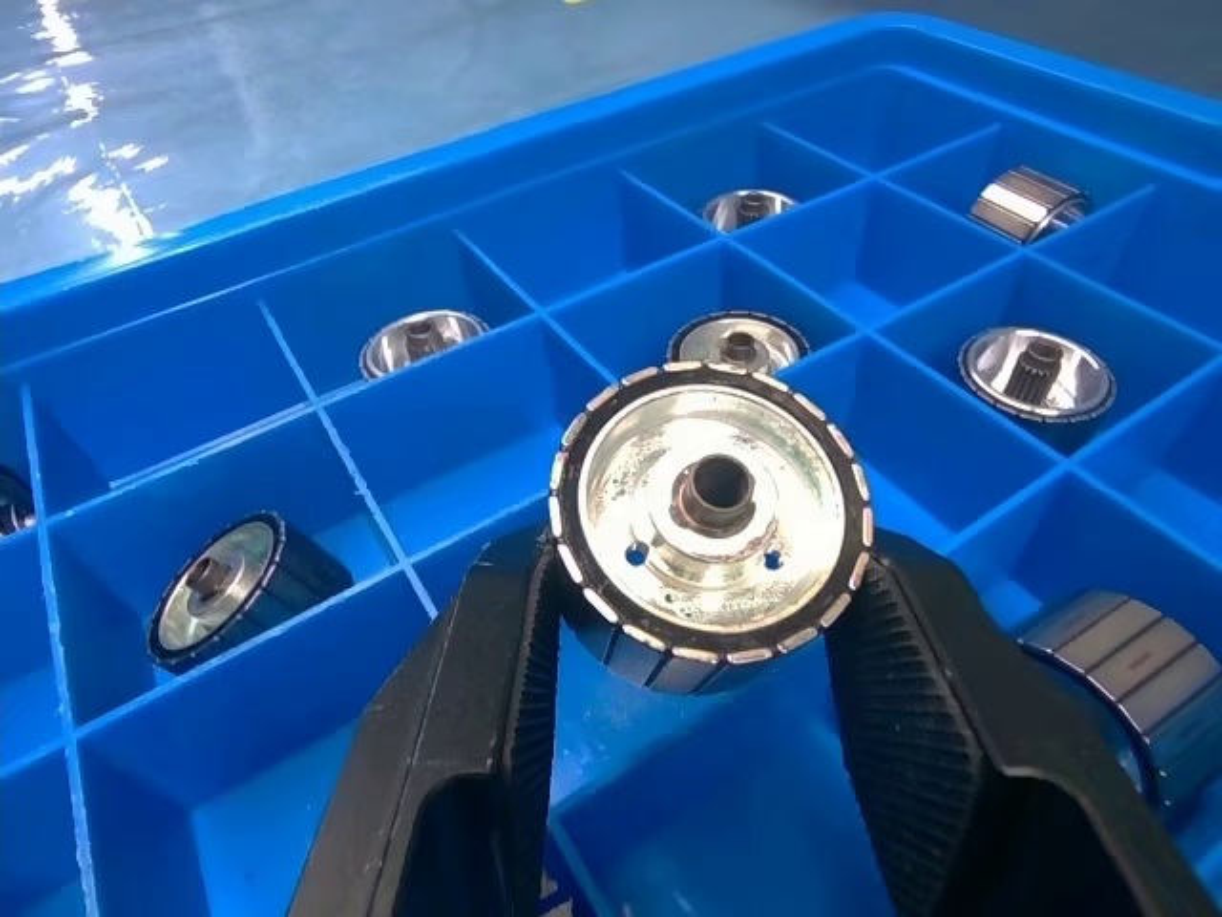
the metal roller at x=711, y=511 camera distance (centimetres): 8.3
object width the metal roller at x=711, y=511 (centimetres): 3.6
